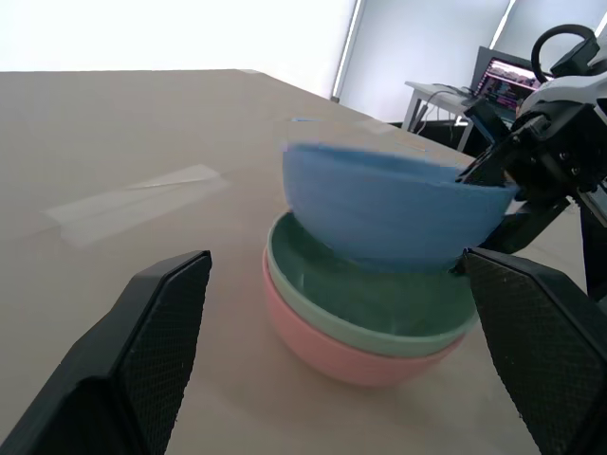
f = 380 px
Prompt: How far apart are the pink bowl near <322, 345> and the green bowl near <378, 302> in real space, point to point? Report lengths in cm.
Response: 7.6 centimeters

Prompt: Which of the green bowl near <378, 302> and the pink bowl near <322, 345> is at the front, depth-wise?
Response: the pink bowl

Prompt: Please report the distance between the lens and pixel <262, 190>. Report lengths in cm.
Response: 41.6 centimeters

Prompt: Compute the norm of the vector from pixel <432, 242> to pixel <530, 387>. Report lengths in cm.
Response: 12.1 centimeters

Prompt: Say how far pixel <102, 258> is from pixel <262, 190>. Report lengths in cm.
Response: 18.5 centimeters

